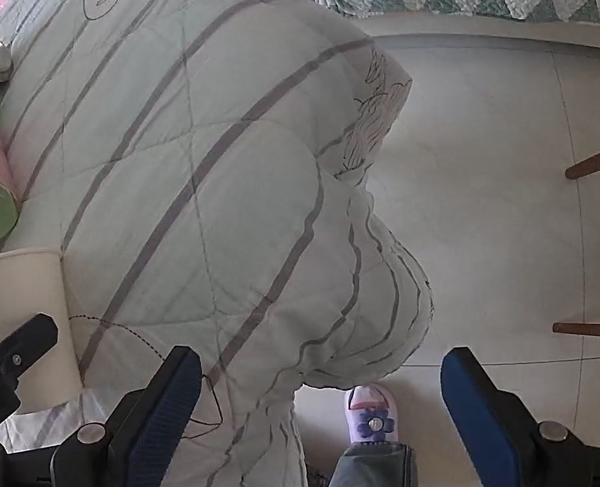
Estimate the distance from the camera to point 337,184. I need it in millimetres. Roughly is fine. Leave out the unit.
267
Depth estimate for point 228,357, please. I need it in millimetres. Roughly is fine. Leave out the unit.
200
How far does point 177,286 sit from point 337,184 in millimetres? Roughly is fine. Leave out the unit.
127
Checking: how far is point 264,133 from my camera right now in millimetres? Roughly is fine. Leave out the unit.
211
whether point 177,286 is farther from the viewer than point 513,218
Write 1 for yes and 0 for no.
0
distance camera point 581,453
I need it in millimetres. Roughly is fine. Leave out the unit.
57
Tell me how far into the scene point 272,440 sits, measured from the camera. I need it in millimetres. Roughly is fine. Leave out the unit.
315
